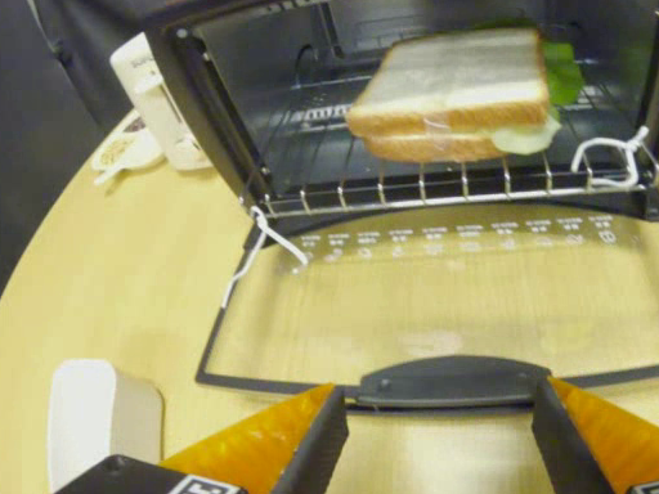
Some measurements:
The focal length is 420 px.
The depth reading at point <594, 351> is 6.5 inches.
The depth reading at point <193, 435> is 8.1 inches.
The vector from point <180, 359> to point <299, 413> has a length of 5.7 inches.
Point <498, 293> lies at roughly 8.1 inches from the camera.
